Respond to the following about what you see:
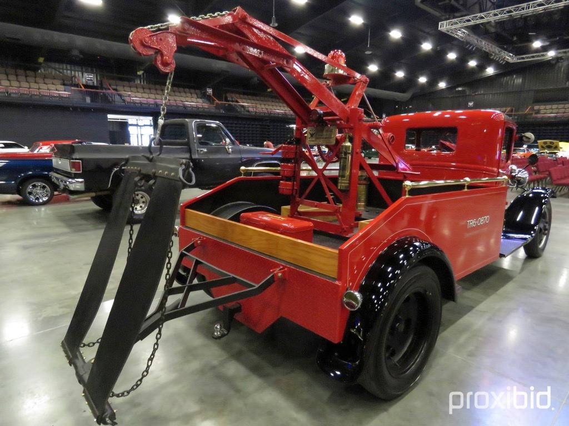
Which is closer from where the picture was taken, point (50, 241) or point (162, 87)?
point (50, 241)

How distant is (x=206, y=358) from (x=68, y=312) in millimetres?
1519

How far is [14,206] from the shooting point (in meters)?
8.02

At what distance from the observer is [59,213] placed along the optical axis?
23.9 ft

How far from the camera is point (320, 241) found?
3.09 metres

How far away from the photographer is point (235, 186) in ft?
10.6

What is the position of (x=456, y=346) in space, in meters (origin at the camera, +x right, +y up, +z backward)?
(1.29, -1.00, -2.62)

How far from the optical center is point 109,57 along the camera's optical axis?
51.5ft

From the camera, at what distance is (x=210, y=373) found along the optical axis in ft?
7.46

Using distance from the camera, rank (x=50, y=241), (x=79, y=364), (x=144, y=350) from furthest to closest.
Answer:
(x=50, y=241), (x=144, y=350), (x=79, y=364)

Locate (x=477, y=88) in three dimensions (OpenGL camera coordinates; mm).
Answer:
(16682, 10777, -30203)

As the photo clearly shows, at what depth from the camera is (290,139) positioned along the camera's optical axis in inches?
122

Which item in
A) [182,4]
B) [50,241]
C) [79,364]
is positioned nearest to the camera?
[79,364]

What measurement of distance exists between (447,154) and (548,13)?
2150 cm

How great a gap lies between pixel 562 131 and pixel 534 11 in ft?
44.1

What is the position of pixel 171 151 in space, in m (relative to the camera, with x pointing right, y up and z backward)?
(-2.07, 1.13, -6.43)

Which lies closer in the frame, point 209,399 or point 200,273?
point 209,399

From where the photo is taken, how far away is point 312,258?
1828 millimetres

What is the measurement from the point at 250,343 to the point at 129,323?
1.32 metres

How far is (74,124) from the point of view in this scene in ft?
51.0

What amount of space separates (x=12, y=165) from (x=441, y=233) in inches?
338

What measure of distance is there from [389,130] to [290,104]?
2.36m
